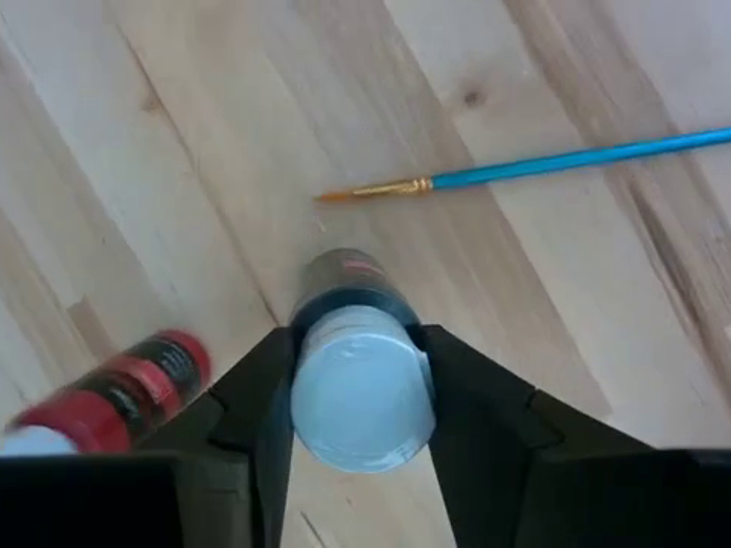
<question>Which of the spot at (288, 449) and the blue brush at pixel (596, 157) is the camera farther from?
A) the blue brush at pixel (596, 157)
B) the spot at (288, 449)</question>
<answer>A) the blue brush at pixel (596, 157)</answer>
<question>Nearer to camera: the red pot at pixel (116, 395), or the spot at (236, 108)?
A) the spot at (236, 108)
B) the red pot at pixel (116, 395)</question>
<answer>B) the red pot at pixel (116, 395)</answer>
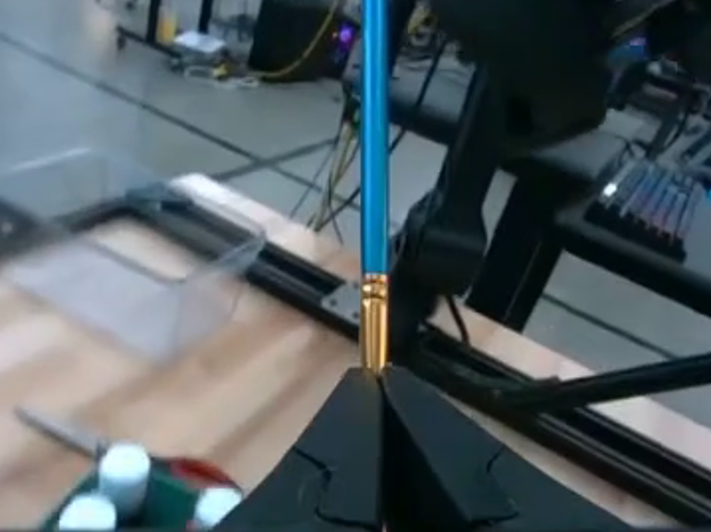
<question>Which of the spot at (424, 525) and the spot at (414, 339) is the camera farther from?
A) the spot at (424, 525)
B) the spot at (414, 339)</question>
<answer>B) the spot at (414, 339)</answer>
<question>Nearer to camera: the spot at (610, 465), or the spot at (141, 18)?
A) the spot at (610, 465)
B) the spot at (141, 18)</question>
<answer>A) the spot at (610, 465)</answer>
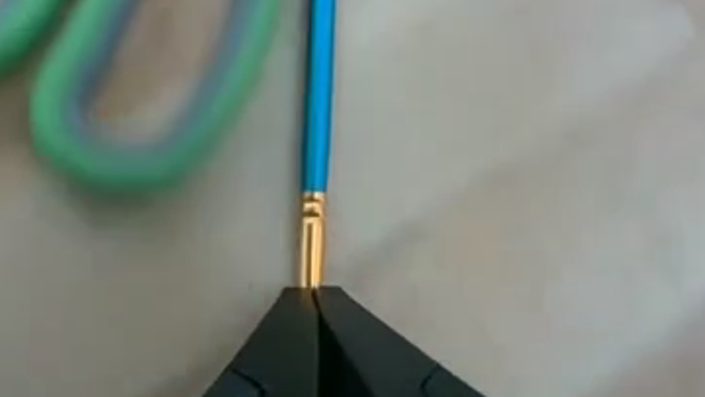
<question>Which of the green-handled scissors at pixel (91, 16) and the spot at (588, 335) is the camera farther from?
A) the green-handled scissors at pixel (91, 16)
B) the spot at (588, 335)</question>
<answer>B) the spot at (588, 335)</answer>
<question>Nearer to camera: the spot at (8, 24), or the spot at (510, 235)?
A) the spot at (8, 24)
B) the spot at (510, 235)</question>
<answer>A) the spot at (8, 24)</answer>
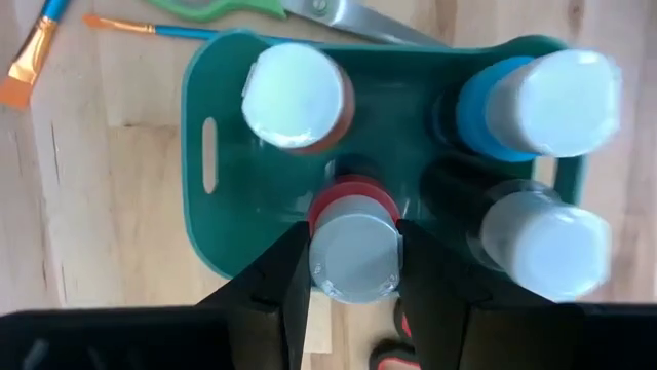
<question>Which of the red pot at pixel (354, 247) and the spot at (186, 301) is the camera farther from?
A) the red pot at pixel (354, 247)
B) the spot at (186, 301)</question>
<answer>B) the spot at (186, 301)</answer>
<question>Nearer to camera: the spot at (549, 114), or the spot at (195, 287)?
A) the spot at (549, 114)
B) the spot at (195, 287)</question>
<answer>A) the spot at (549, 114)</answer>
